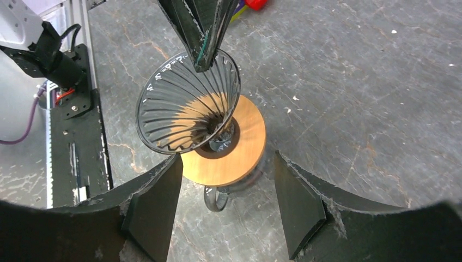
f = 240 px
[request] How far should the hand move laterally to line up with the tan disc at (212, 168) (mm)?
[reply] Left: 18 mm.
[request] What's the approach distance from the fingertips to the tan disc?
A) 55 mm
B) 104 mm
[reply] A
